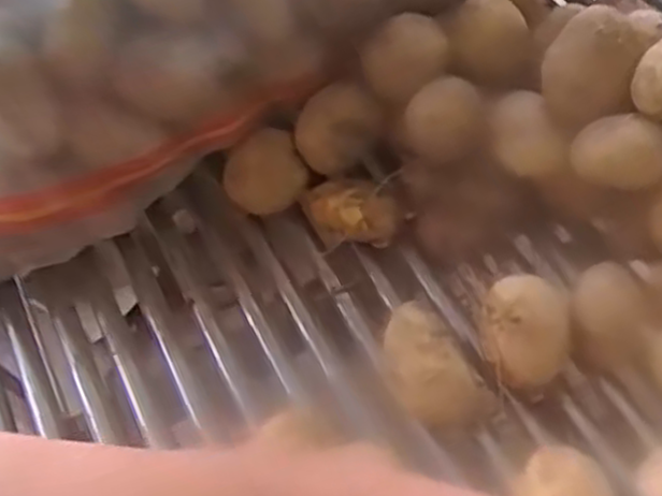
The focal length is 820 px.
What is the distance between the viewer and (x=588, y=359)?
54.0cm

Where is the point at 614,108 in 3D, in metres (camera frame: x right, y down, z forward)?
(0.191, -0.094, 0.533)

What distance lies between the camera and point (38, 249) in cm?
60.7

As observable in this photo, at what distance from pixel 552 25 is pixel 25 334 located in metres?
0.467

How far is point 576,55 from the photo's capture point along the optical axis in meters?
0.525

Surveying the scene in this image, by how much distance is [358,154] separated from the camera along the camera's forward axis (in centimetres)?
64.1

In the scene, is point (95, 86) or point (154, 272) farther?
point (154, 272)

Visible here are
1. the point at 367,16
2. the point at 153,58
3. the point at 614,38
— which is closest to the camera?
the point at 614,38

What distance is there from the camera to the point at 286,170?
0.624 metres

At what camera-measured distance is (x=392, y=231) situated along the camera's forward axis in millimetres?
614

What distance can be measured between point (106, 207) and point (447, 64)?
267 millimetres

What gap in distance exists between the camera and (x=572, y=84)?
0.531 m

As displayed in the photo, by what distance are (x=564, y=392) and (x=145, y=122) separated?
0.343 meters

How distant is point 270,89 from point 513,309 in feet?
0.816

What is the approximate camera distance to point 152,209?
25.65 inches

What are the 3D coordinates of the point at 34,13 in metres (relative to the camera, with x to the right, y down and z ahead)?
(-0.192, -0.154, 0.554)

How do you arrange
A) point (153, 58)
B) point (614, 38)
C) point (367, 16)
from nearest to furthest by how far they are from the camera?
point (614, 38) → point (153, 58) → point (367, 16)

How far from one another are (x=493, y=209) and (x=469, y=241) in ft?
0.114

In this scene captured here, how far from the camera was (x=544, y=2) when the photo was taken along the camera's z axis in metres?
0.624

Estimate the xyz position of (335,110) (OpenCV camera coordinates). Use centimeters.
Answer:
(0.4, -10.2, 60.0)

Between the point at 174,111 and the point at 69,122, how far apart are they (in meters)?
0.069

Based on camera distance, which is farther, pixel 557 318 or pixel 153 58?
pixel 153 58

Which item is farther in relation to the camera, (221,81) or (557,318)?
(221,81)
